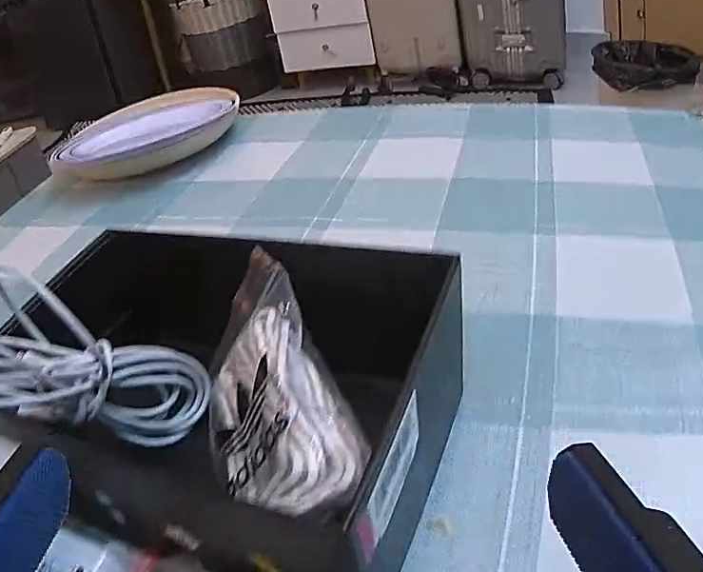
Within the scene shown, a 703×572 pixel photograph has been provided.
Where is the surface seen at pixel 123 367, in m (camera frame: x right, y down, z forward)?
(-0.092, 0.033, 0.222)

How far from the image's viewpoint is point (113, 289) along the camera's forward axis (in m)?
0.28

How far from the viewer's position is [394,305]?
235 millimetres

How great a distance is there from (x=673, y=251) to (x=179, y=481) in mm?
305

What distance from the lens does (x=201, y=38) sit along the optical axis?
6.621 ft

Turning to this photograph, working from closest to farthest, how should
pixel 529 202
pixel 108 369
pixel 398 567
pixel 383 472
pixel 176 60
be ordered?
pixel 383 472, pixel 398 567, pixel 108 369, pixel 529 202, pixel 176 60

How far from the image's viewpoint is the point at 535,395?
250mm

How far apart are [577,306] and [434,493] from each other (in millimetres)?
134

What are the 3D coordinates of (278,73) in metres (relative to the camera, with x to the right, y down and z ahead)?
(-0.280, -0.835, 2.183)

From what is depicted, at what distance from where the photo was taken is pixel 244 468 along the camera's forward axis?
20.1cm

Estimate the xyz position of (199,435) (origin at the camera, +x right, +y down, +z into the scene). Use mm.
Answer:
(-68, 68, 253)

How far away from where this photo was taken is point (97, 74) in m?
2.16

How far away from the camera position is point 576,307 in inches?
11.54

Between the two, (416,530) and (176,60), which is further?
(176,60)

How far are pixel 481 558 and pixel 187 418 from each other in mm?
136

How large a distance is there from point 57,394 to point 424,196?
291 millimetres

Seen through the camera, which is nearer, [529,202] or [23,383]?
[23,383]

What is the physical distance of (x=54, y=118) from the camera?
7.767 ft

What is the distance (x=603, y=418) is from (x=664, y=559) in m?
0.18

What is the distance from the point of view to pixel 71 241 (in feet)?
1.45

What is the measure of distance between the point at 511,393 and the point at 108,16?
2.38 m

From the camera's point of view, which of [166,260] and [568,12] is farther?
[568,12]

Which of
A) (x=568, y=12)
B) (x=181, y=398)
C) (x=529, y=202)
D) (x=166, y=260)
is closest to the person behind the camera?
(x=181, y=398)
